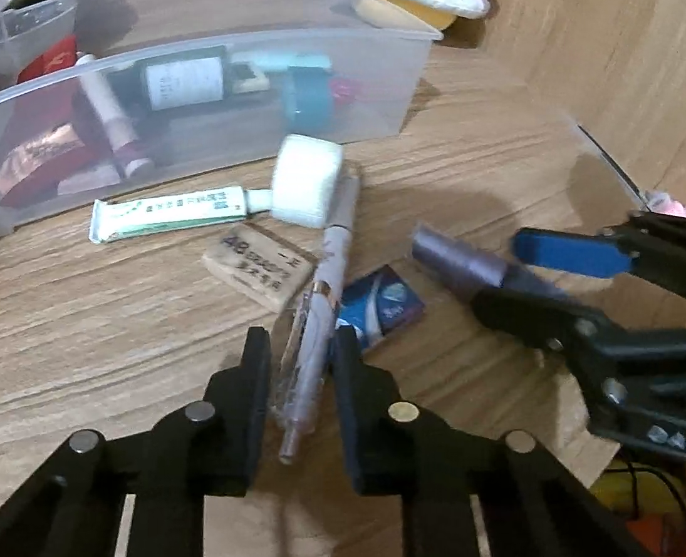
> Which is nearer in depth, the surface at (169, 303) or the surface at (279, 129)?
The surface at (169, 303).
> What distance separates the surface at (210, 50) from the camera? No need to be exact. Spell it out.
Thirteen centimetres.
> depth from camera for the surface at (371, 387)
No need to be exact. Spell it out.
Nine centimetres.
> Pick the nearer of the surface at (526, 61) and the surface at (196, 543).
The surface at (196, 543).
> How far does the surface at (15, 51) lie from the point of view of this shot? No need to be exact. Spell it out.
Sixteen centimetres.
